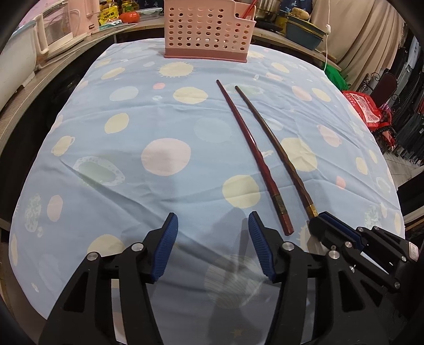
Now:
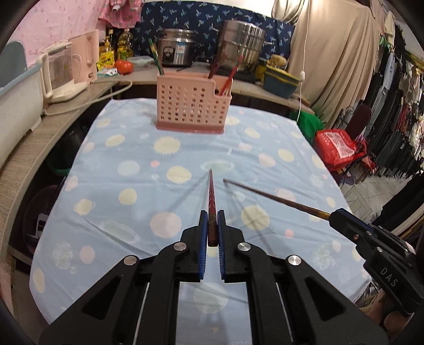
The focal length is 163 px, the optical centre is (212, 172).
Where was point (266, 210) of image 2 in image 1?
[311, 146]
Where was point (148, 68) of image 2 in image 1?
[156, 17]
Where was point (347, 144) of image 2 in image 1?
[372, 111]
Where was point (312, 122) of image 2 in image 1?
[337, 80]
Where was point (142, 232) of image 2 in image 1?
[129, 167]
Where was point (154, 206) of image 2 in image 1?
[152, 131]
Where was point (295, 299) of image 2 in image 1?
on the gripper
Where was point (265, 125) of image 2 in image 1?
[294, 64]
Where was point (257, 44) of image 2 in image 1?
out of view
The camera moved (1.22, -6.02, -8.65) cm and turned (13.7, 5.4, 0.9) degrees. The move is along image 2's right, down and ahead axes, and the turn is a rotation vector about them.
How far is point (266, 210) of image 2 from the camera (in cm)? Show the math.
Same point in image 1: (311, 146)
Lens distortion: too large to triangulate
Depth ≈ 28.9 cm
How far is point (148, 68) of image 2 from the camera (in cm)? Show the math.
Same point in image 1: (156, 17)
Lens distortion: too large to triangulate
Depth ≈ 74.4 cm
